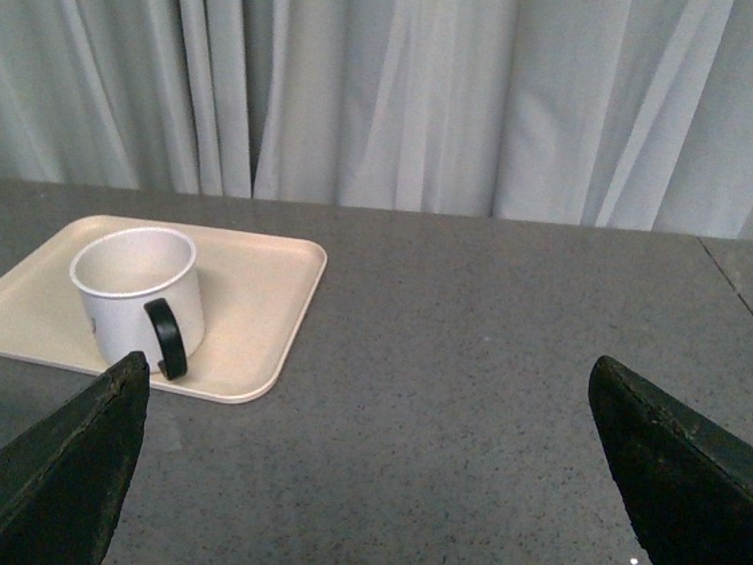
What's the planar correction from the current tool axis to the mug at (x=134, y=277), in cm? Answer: You'd move 17.7 cm to the left and 18.2 cm down.
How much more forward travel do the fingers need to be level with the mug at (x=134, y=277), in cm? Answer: I'd say 31.3 cm.
